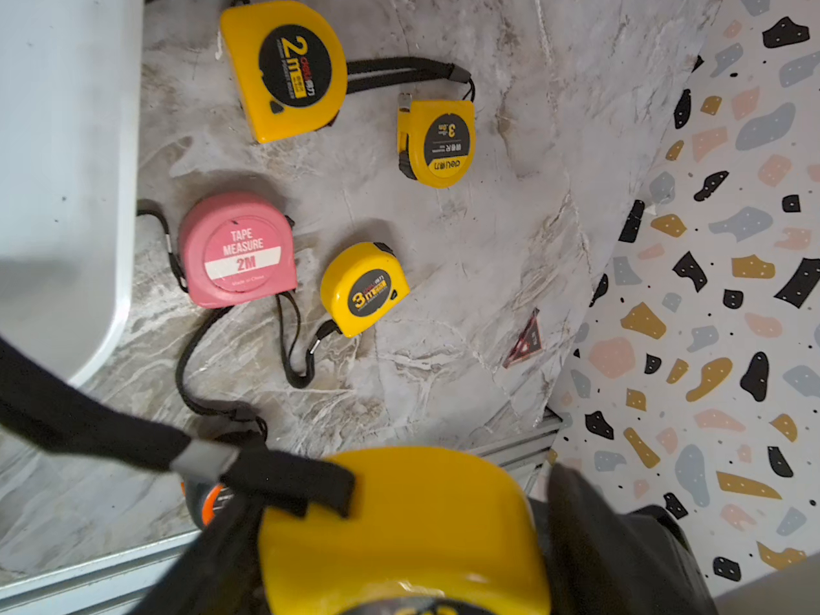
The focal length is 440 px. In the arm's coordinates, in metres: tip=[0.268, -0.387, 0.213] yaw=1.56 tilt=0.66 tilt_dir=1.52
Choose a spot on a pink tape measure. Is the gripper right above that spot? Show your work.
Pink tape measure: pixel (237, 244)
Where the gripper would land: (198, 210)
Offset right in the picture ≈ 0.013 m
Offset up in the picture ≈ -0.020 m
Picture right, in the arm's axes = (cos(yaw), sin(yaw)) = (cos(1.56), sin(1.56)) = (0.011, 1.000)
Picture up, in the arm's axes = (-sin(yaw), cos(yaw)) = (-1.000, 0.011)
Move = offset right * picture right + offset up * picture up = 0.013 * (0.011, 1.000) + (-0.020) * (-1.000, 0.011) = (0.020, 0.013) m
Goal = tip + move = (0.268, -0.387) + (0.020, 0.013) = (0.288, -0.374) m
Length of the move = sqrt(0.020^2 + 0.013^2) = 0.024 m
Lined up (within 0.02 m)? 0.024 >= 0.02, so no
